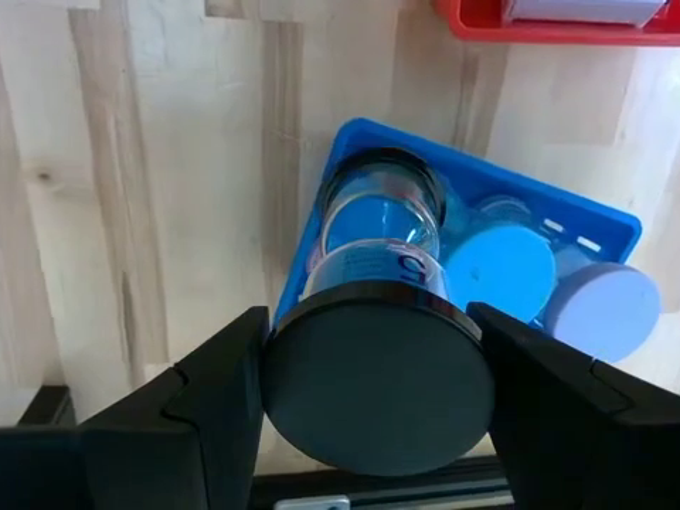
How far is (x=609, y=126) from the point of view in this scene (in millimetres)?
256

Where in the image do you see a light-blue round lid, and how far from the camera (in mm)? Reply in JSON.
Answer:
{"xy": [497, 276], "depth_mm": 170}

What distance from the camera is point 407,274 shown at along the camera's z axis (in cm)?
9.5

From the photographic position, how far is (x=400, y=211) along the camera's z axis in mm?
152

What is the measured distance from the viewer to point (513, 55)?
0.761 feet

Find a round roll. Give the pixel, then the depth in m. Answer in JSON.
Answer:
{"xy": [376, 254], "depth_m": 0.102}

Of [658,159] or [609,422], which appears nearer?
[609,422]

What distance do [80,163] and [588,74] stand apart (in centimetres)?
26.2

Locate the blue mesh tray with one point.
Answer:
(336, 156)

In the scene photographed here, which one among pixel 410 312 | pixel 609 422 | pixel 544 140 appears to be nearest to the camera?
pixel 609 422

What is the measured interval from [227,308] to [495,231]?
6.26 inches

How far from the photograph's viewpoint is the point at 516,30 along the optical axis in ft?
0.57

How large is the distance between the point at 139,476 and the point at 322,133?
204 millimetres

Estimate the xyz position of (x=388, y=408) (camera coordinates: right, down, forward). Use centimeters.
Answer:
(0.9, 2.9, 8.7)

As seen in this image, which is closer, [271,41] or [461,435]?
[461,435]

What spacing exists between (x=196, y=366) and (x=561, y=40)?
19.3 cm

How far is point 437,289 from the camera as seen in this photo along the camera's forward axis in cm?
9.6

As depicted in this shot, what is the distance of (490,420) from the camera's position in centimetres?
8.7

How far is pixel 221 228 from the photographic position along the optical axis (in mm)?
243

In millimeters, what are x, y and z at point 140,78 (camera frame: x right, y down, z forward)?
(-91, -81, 208)
